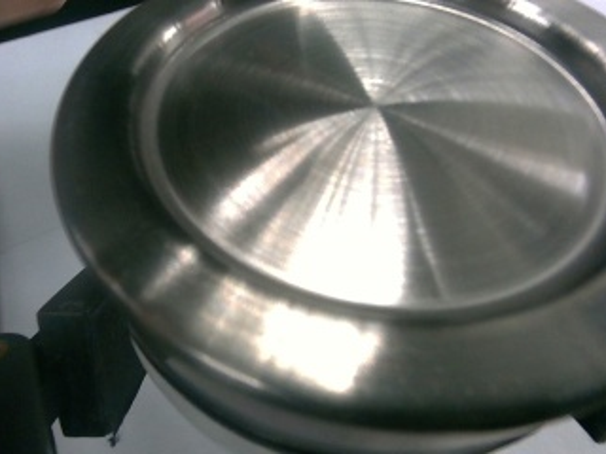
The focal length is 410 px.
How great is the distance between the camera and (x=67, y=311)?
0.227 feet

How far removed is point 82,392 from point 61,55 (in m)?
0.364

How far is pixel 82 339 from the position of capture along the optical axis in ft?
0.229

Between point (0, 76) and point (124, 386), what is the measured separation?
365 mm

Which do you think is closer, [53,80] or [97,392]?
[97,392]

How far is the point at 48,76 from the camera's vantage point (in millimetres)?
328

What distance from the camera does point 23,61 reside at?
1.122ft

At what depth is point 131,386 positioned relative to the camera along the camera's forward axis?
8.3 cm

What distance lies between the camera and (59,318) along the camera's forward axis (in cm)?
6.9

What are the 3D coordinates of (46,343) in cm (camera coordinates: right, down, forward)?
(-4.5, 2.0, 7.0)

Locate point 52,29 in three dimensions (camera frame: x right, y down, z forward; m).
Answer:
(-0.231, -0.182, 0.370)

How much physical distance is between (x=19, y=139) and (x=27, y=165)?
33mm

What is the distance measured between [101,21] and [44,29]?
0.053m

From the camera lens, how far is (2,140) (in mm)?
282

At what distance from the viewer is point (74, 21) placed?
0.376m
